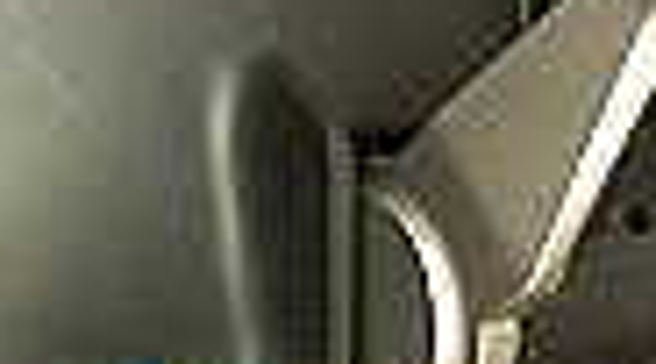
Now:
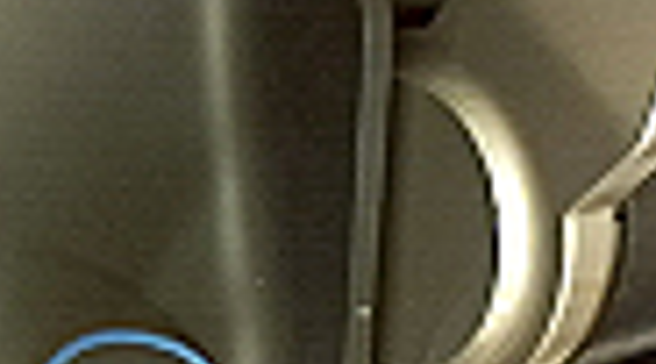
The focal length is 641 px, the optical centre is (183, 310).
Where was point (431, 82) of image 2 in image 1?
[385, 199]
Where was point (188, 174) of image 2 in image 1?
[204, 267]
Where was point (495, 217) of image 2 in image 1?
[431, 309]
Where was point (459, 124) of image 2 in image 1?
[404, 236]
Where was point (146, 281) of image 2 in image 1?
[171, 349]
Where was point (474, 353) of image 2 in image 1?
out of view
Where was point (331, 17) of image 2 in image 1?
[309, 154]
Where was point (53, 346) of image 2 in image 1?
out of view
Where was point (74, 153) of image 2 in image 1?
[118, 252]
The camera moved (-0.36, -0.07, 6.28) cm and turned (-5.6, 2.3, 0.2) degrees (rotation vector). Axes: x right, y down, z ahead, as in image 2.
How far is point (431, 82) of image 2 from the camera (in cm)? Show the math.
Same point in image 1: (385, 199)
Lens distortion: small
Corrected for the turn = (385, 199) rotated by (5.6, -2.3, -0.2) degrees = (361, 134)
Shift in x = 361 - 431 = -70 px
Pixels from centre = 361 - 183 = 178 px
Depth = (focal length × move right - pixels from centre × move ahead) / shift = (641 × (-0.36) - 178 × 6.28) / (-70) = (-230.76 - 1117.84) / (-70) = -1348.6 / (-70) = 19.3 cm
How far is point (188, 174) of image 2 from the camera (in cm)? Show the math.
Same point in image 1: (204, 267)
Lens distortion: small
Corrected for the turn = (204, 267) rotated by (5.6, -2.3, -0.2) degrees = (178, 203)
Shift in y = 203 - 174 = 29 px
Pixels from centre = 203 - 310 = -107 px
Depth = (focal length × move down - pixels from centre × move ahead) / shift = (641 × (-0.07) - (-107) × 6.28) / 29 = (-44.87 - (-671.96)) / 29 = 627.09 / 29 = 21.6 cm
